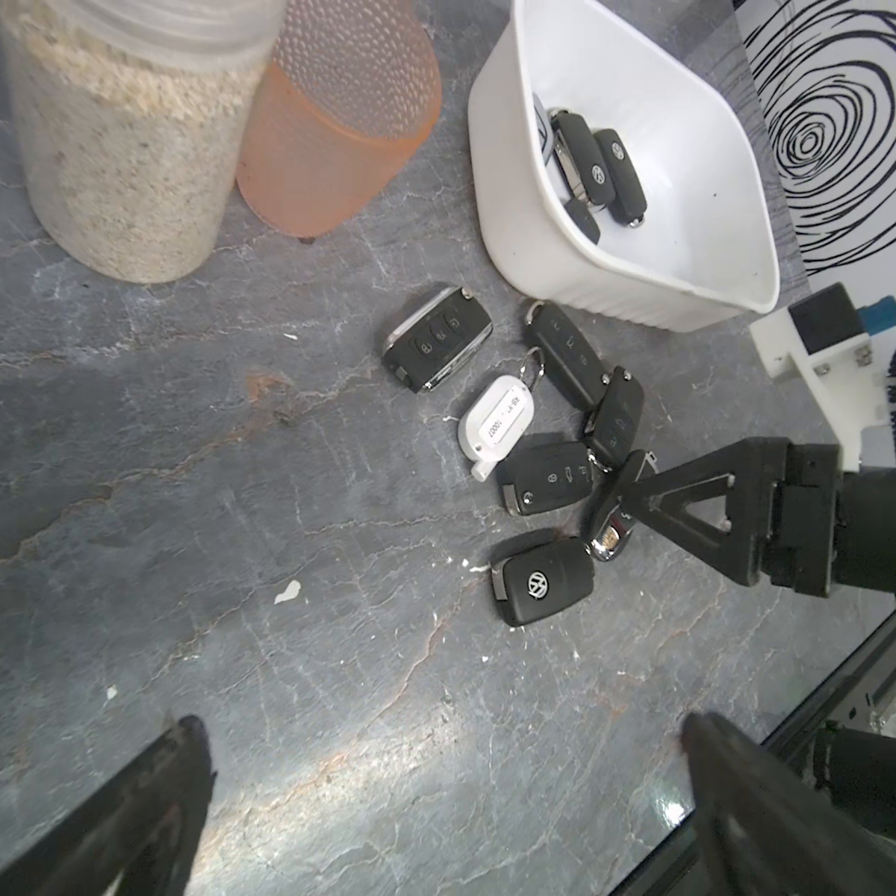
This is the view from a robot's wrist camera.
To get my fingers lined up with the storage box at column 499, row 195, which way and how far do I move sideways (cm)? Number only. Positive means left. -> -2.9
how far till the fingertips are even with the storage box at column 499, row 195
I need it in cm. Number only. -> 23.3
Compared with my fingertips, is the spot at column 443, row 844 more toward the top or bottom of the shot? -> bottom
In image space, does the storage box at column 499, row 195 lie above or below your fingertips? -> above
